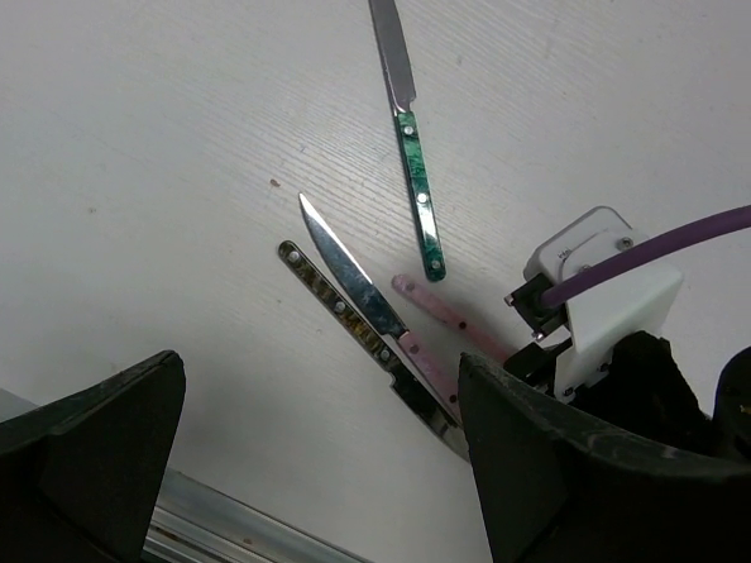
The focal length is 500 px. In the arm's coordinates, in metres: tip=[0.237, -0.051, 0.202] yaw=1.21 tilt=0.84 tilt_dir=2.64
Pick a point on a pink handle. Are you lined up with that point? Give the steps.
Pink handle: at (417, 294)
Where the gripper would land if lowered straight down: (289, 318)
Gap right in the picture ~ 0.090 m
Gap up in the picture ~ 0.017 m
Picture right, in the arm's axes = (cos(yaw), sin(yaw)) = (cos(1.21), sin(1.21)) = (0.353, 0.936)
Picture up, in the arm's axes = (-sin(yaw), cos(yaw)) = (-0.936, 0.353)
Move = gap right * picture right + gap up * picture up = 0.090 * (0.353, 0.936) + 0.017 * (-0.936, 0.353) = (0.016, 0.090) m
Goal = tip + move = (0.237, -0.051) + (0.016, 0.090) = (0.253, 0.039) m
Distance to move = sqrt(0.016**2 + 0.090**2) = 0.091 m
Lined up (within 0.02 m)? 0.091 >= 0.02, so no
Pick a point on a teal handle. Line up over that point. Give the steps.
Teal handle: at (406, 123)
Where the gripper would land if lowered straight down: (289, 318)
Gap right in the picture ~ 0.078 m
Gap up in the picture ~ 0.132 m
Picture right, in the arm's axes = (cos(yaw), sin(yaw)) = (cos(1.21), sin(1.21)) = (0.353, 0.936)
Picture up, in the arm's axes = (-sin(yaw), cos(yaw)) = (-0.936, 0.353)
Move = gap right * picture right + gap up * picture up = 0.078 * (0.353, 0.936) + 0.132 * (-0.936, 0.353) = (-0.096, 0.120) m
Goal = tip + move = (0.237, -0.051) + (-0.096, 0.120) = (0.141, 0.069) m
Distance to move = sqrt((-0.096)**2 + 0.120**2) = 0.154 m
Lined up to begin with (within 0.02 m)? 0.154 >= 0.02, so no
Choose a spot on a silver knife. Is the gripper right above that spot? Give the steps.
Silver knife: at (390, 37)
Where the gripper would land if lowered straight down: (289, 318)
Gap right in the picture ~ 0.067 m
Gap up in the picture ~ 0.190 m
Picture right, in the arm's axes = (cos(yaw), sin(yaw)) = (cos(1.21), sin(1.21)) = (0.353, 0.936)
Picture up, in the arm's axes = (-sin(yaw), cos(yaw)) = (-0.936, 0.353)
Move = gap right * picture right + gap up * picture up = 0.067 * (0.353, 0.936) + 0.190 * (-0.936, 0.353) = (-0.154, 0.130) m
Goal = tip + move = (0.237, -0.051) + (-0.154, 0.130) = (0.083, 0.079) m
Distance to move = sqrt((-0.154)**2 + 0.130**2) = 0.202 m
Lined up (within 0.02 m)? 0.202 >= 0.02, so no
